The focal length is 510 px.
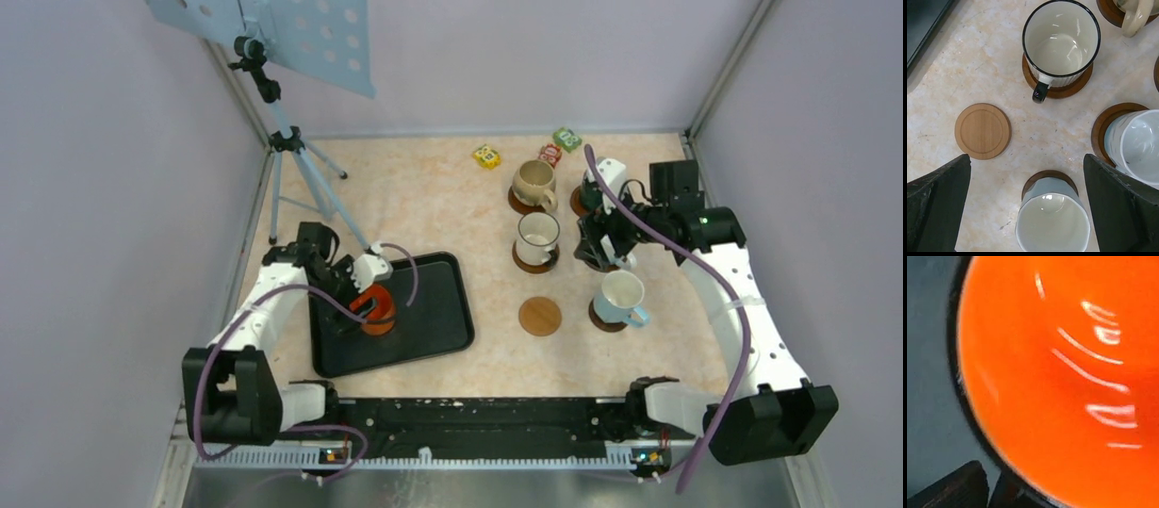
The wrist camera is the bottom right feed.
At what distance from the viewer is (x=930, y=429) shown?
20.8cm

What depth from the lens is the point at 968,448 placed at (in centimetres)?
21.0

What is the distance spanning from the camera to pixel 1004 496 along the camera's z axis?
0.136 m

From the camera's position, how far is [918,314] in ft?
0.615

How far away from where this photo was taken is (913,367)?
197mm
